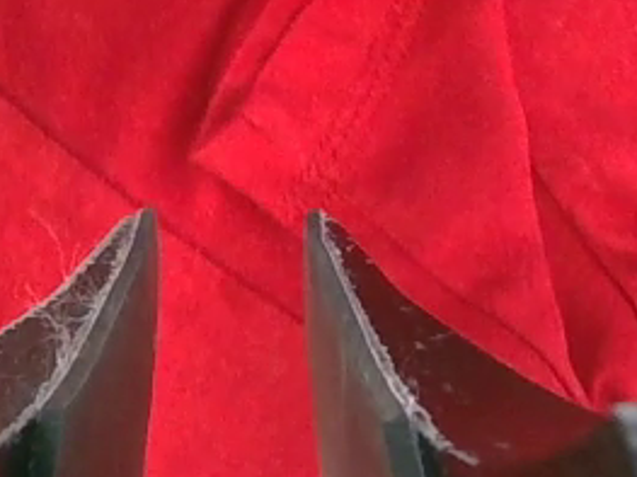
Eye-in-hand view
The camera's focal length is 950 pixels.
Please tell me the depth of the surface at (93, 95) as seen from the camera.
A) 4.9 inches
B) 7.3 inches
B) 7.3 inches
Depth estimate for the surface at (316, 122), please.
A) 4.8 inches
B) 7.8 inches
B) 7.8 inches
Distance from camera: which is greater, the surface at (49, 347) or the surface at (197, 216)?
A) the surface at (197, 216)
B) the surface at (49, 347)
A) the surface at (197, 216)
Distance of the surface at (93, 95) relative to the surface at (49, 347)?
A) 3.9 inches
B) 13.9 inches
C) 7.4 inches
A) 3.9 inches
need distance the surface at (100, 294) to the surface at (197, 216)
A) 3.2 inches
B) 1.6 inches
A) 3.2 inches
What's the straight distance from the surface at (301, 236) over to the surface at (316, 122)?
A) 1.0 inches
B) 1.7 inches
A) 1.0 inches
